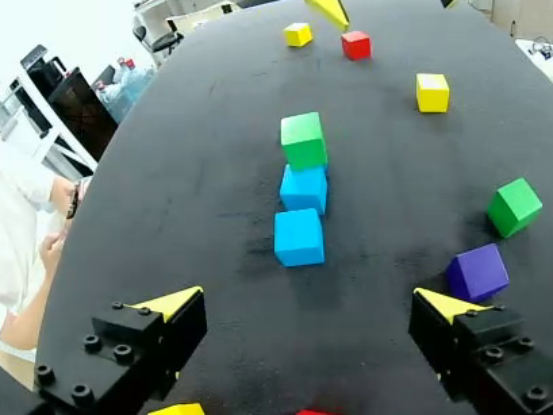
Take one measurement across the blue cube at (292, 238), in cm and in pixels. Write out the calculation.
True span ≈ 3.2 cm
Edges: (275, 240), (322, 235)
Apparent span = √((322 - 275)² + (240 - 235)²) = 47 px
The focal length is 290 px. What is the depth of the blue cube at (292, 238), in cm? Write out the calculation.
Depth = focal length × true span / apparent span = 290 × 3.2 / 47 = 19.7 cm
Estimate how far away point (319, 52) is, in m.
0.395
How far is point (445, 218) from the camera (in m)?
0.204
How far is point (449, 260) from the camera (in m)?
0.184
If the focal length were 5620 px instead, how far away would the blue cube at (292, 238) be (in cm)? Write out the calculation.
Depth = focal length × true span / apparent span = 5620 × 3.2 / 47 = 382.6 cm
